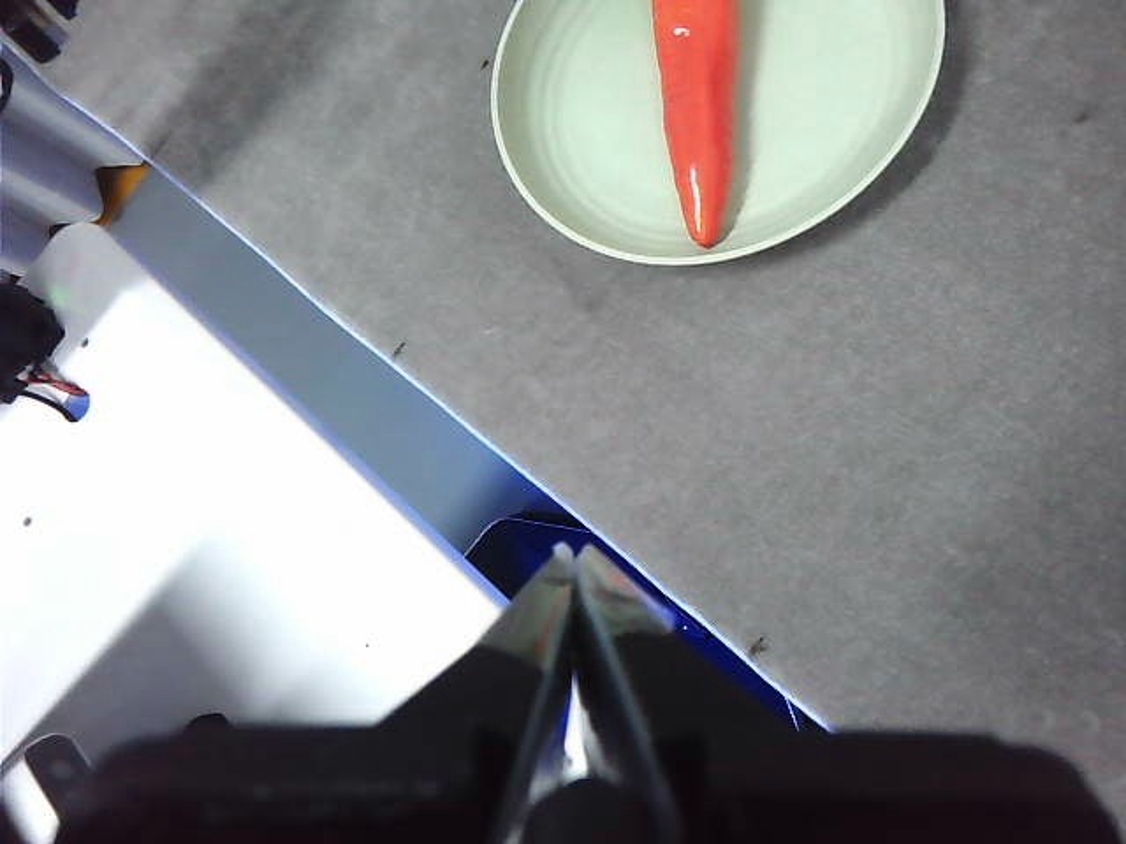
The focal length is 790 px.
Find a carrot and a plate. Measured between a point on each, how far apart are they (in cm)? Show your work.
Carrot: at (697, 30), depth ≈ 35.2 cm
Plate: at (838, 74), depth ≈ 35.1 cm
Difference in the image plane ≈ 6.5 cm
Depth difference = 35.2 - 35.1 = 0.1 cm
Straight-line distance = √(difference in the image plane² + depth difference²) = √(6.5² + 0.1²) = 6.5 cm
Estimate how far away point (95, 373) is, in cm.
44.1
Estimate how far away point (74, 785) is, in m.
0.390
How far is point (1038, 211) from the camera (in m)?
0.316
